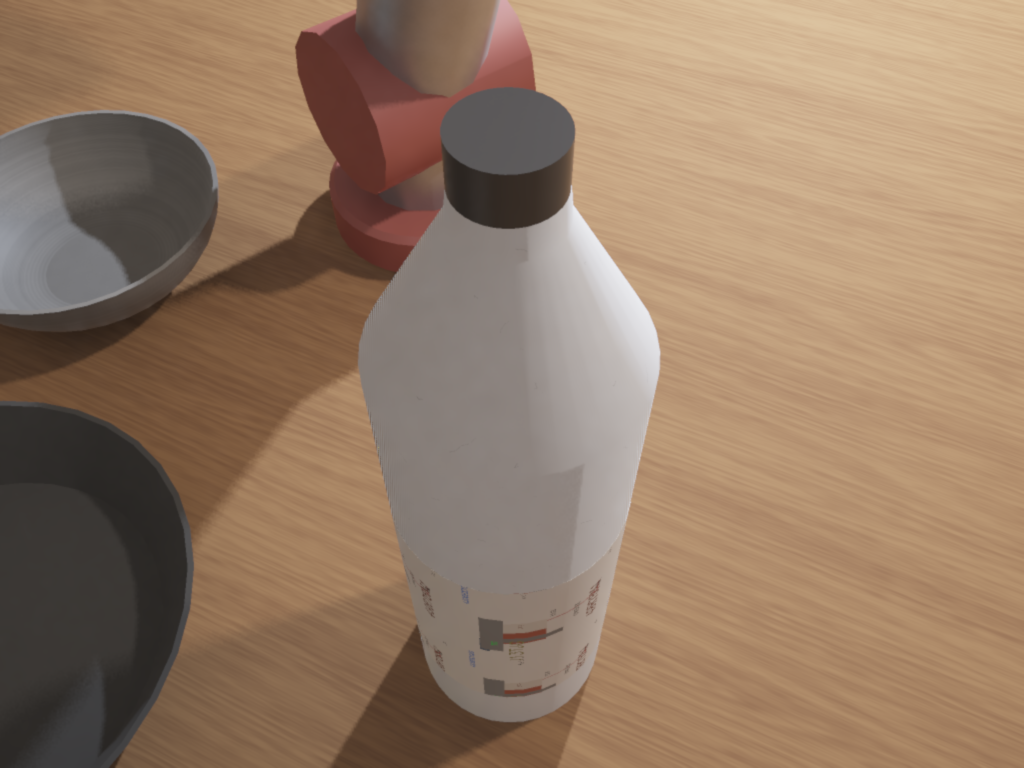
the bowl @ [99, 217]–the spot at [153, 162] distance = 0.054 m
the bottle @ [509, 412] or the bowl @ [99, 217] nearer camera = The bottle
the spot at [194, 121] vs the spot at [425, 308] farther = The spot at [194, 121]
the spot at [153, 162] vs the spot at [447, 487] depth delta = 0.365 m
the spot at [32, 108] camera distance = 0.694 m
